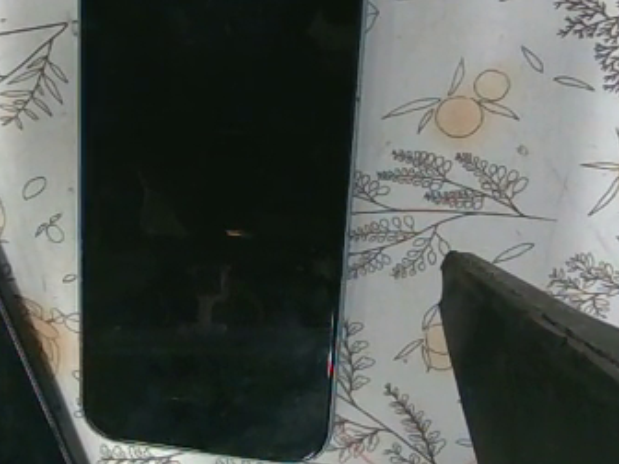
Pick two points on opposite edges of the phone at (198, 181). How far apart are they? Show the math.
True span ≈ 7.0 cm
Edge pixels: (79, 178), (348, 185)
Span in the image = √((348 − 79)² + (185 − 178)²) = 269 px
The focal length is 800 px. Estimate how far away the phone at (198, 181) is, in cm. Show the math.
Distance = focal length × true span / span in the image = 800 × 7.0 / 269 = 20.8 cm
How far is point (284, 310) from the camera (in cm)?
21.0
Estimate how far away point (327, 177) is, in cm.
20.0
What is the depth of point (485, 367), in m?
0.12
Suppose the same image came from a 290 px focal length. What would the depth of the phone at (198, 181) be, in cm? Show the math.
Distance = focal length × true span / span in the image = 290 × 7.0 / 269 = 7.5 cm
